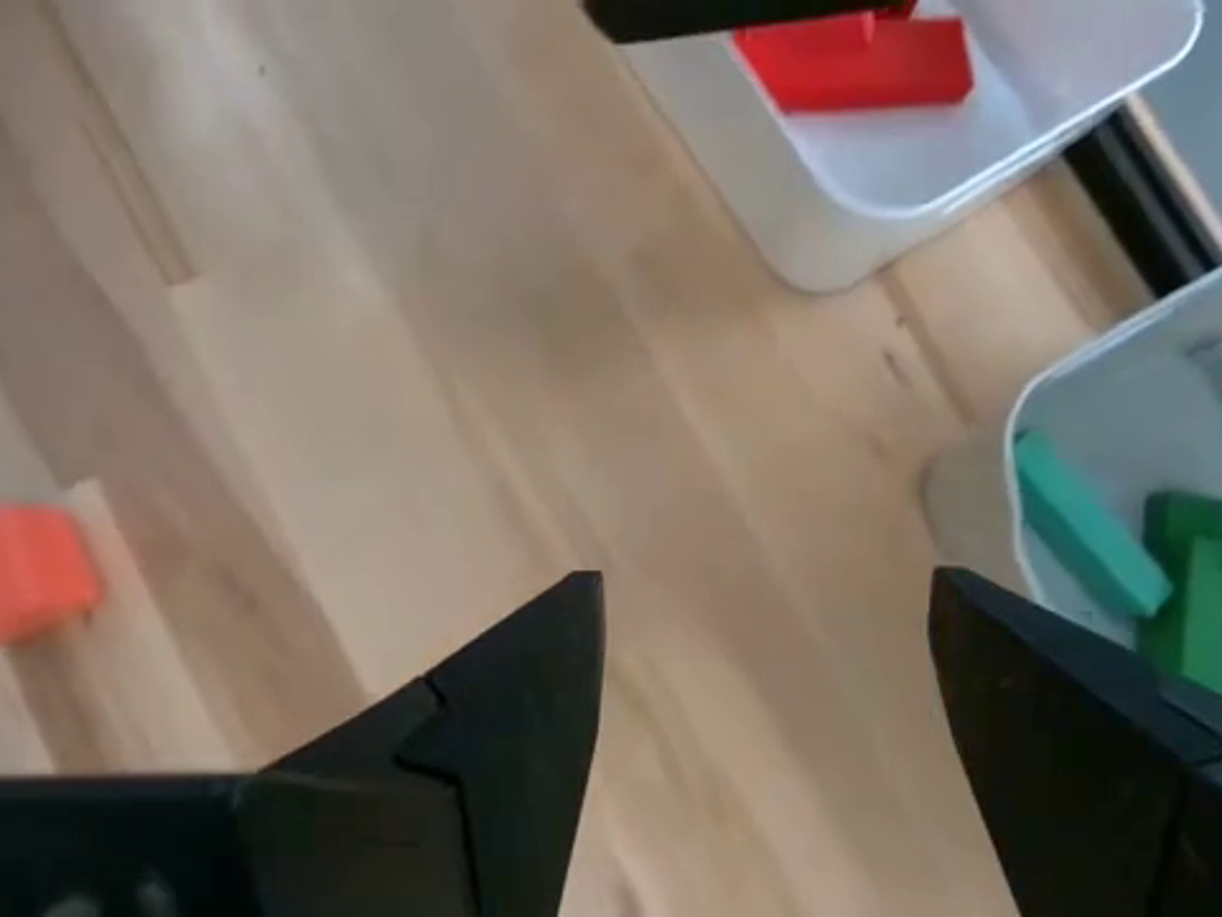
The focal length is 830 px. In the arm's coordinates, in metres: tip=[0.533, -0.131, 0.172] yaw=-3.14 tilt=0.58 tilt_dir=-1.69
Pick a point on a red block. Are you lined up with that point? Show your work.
Red block: at (3, 571)
Where the gripper would land: (691, 625)
Error right in the image ≈ -0.197 m
Error up in the image ≈ 0.011 m
Image right, in the arm's axes = (cos(yaw), sin(yaw)) = (cos(-3.14), sin(-3.14)) = (-1.000, -0.002)
Image up, in the arm's axes = (-sin(yaw), cos(yaw)) = (0.002, -1.000)
Move = error right × image right + error up × image up = -0.197 × (-1.000, -0.002) + 0.011 × (0.002, -1.000) = (0.197, -0.011) m
Target = tip + move = (0.533, -0.131) + (0.197, -0.011) = (0.730, -0.142) m
Distance to move = √(0.197² + (-0.011)²) = 0.197 m
Lined up (within 0.02 m)? 0.197 ≥ 0.02, so no
